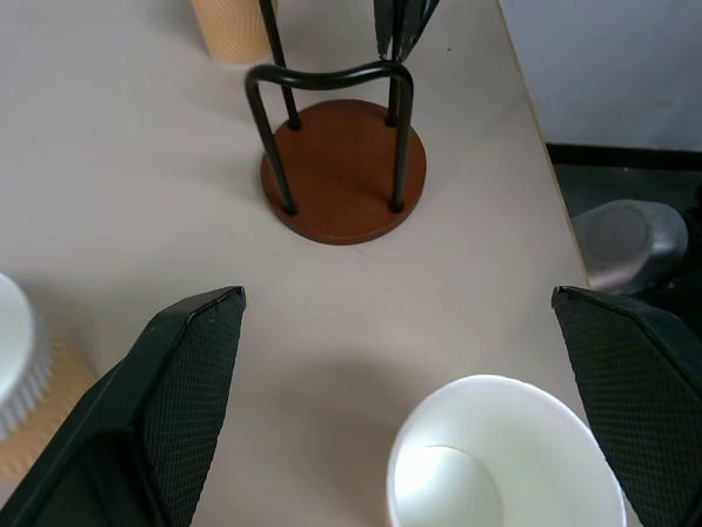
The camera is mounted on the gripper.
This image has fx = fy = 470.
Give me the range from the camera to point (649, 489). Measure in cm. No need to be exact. Roughly 7 cm from the viewpoint.
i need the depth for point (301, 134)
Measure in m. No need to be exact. Point (301, 134) sits about 0.31 m away.
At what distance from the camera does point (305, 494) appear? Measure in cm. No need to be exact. I'd estimate 21 cm.
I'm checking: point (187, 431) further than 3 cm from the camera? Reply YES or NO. YES
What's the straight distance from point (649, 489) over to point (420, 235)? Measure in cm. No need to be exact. The distance is about 23 cm.
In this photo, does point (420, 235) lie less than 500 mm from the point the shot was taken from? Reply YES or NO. YES
